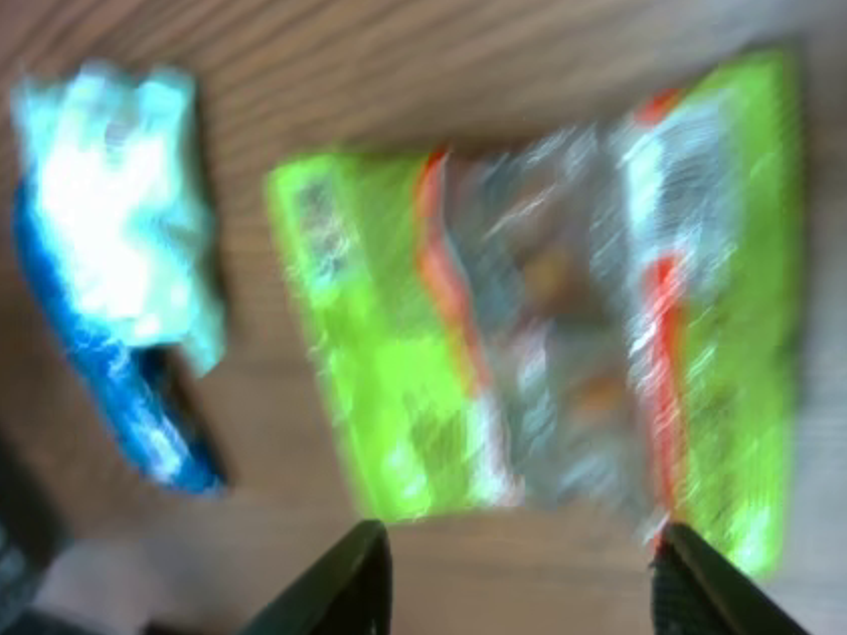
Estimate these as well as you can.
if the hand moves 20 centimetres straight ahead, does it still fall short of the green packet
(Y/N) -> N.
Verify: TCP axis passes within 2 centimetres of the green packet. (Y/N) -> N.
